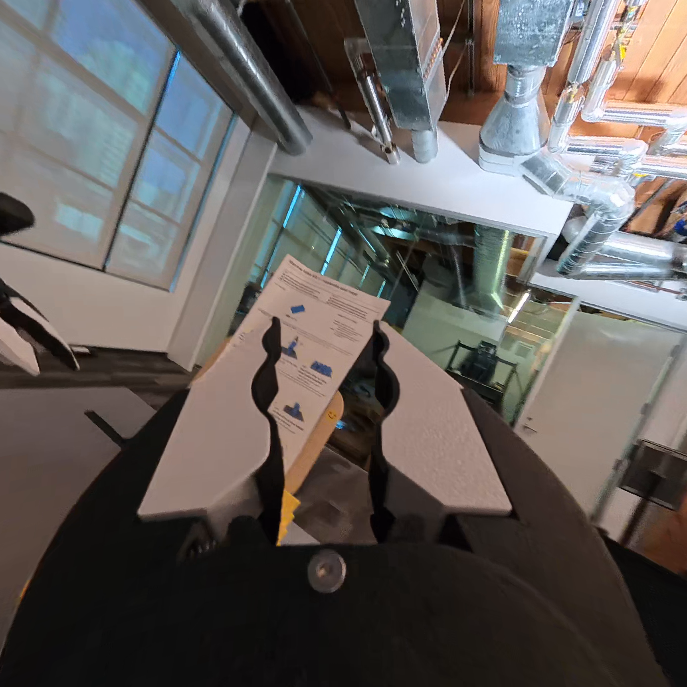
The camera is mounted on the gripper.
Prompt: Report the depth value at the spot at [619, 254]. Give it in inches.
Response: 112.3 in

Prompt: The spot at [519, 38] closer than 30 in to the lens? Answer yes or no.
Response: no

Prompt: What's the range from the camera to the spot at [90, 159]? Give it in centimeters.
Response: 251.6 cm

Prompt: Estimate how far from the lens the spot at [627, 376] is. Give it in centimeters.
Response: 339.8 cm

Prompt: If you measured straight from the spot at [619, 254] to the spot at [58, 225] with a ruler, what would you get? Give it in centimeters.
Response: 464.3 cm

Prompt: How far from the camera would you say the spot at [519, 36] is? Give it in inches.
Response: 65.2 in

